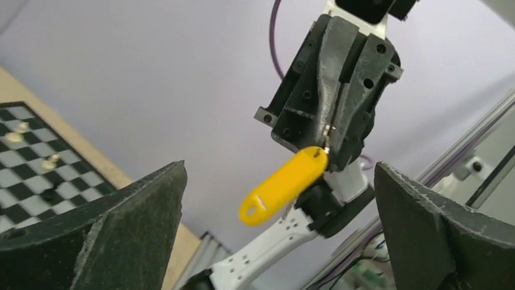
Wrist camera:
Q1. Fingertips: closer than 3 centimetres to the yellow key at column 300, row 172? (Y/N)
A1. Y

